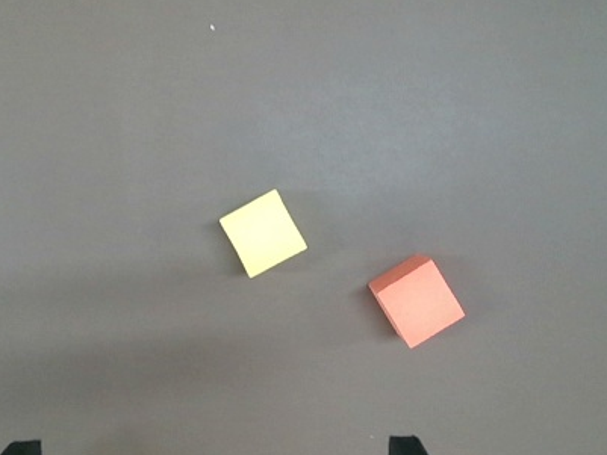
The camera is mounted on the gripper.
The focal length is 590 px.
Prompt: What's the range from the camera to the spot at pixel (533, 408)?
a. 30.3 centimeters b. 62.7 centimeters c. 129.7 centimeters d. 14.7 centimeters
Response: b. 62.7 centimeters

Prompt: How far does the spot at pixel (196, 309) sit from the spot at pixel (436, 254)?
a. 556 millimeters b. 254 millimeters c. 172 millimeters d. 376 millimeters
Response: b. 254 millimeters

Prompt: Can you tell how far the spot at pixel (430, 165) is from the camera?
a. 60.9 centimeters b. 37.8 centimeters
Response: a. 60.9 centimeters

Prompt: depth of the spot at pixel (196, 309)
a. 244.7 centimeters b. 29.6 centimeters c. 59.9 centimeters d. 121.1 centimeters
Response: c. 59.9 centimeters

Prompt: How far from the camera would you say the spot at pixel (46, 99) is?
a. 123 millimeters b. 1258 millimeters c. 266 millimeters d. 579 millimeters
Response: d. 579 millimeters

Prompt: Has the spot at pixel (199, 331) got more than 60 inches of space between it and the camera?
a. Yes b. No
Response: b. No

